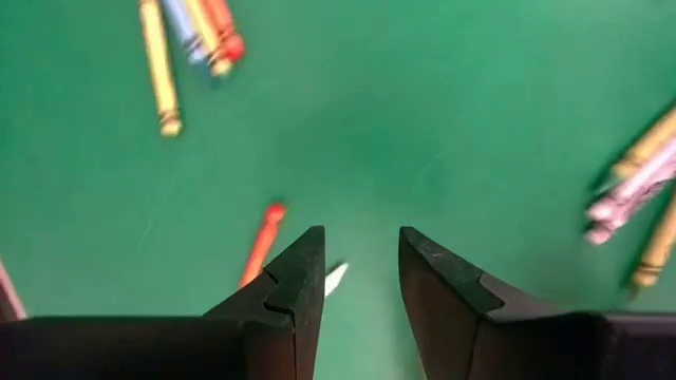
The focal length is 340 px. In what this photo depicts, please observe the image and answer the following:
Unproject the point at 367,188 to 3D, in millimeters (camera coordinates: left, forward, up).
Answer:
(-17, 190, 0)

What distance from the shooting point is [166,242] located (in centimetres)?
19.7

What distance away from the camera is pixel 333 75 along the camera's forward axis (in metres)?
0.181

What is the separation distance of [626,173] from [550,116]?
49mm

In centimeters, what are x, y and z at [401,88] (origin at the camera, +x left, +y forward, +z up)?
(-3.5, 18.1, 5.3)

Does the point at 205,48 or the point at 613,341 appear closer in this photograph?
the point at 613,341

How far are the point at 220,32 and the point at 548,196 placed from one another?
19.5 centimetres

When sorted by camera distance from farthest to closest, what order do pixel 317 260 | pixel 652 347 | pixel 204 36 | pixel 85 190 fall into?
pixel 85 190
pixel 204 36
pixel 317 260
pixel 652 347

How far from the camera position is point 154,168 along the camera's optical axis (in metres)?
0.191

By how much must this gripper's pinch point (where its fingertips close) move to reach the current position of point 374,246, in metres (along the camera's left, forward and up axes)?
(-0.011, 0.085, -0.014)

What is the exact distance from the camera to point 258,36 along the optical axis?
179 millimetres

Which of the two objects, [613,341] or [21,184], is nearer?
[613,341]

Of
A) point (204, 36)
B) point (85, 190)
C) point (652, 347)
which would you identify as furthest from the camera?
point (85, 190)

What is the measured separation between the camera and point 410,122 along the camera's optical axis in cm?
18.4

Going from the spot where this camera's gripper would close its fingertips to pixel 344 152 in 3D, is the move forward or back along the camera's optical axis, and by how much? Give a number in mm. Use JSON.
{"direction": "forward", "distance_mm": 78}

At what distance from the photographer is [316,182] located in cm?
19.0

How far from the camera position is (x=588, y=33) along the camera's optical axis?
0.175 metres

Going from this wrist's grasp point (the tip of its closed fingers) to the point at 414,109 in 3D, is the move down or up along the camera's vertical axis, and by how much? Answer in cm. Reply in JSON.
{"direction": "up", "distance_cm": 6.0}

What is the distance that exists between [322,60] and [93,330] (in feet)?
0.553

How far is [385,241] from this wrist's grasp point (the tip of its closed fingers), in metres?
0.087

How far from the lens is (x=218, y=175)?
0.626ft

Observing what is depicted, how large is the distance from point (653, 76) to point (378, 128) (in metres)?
0.145

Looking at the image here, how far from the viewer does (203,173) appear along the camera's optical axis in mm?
191

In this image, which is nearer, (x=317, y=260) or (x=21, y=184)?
(x=317, y=260)

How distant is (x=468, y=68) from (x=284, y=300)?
0.163 m

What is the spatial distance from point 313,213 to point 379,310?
6.9 cm

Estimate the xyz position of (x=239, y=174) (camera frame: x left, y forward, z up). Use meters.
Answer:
(0.053, 0.190, 0.007)
